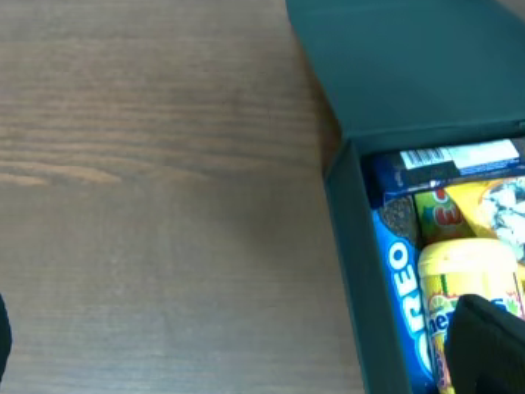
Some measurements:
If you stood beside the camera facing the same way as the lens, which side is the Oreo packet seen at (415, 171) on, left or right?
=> right
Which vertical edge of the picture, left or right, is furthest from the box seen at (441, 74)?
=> left
